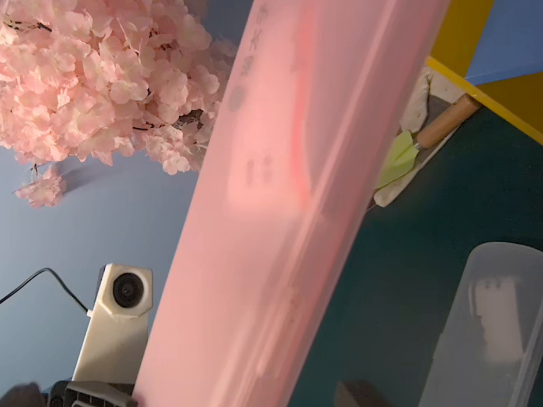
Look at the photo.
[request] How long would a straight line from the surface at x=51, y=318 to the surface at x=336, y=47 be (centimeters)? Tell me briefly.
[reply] The real-world distance between the surface at x=51, y=318 and the surface at x=336, y=47 is approximately 66.5 cm.
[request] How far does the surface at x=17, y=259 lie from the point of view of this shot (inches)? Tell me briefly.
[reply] The camera sees the surface at x=17, y=259 at a depth of 22.6 in.
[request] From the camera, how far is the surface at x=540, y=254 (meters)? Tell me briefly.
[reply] The estimated depth of the surface at x=540, y=254 from the camera is 0.409 m.
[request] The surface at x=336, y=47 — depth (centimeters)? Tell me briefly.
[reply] In camera coordinates, the surface at x=336, y=47 has a depth of 11.1 cm.
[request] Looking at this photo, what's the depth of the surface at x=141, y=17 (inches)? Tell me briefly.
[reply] In this image, the depth of the surface at x=141, y=17 is roughly 15.5 in.
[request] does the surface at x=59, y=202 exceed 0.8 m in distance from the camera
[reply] no
